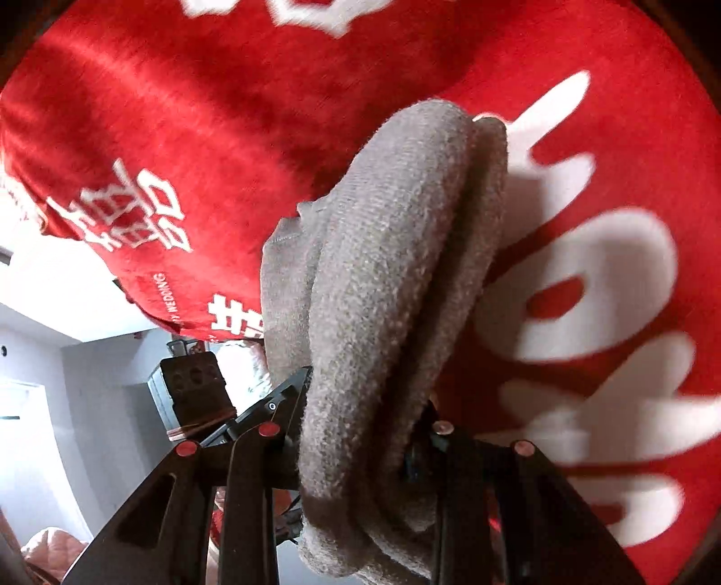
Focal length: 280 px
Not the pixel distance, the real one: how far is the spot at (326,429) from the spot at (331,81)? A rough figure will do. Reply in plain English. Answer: Approximately 20cm.
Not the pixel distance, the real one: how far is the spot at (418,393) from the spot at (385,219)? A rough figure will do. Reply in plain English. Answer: Approximately 5cm.
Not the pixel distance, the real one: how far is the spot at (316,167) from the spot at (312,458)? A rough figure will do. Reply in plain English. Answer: Approximately 22cm.
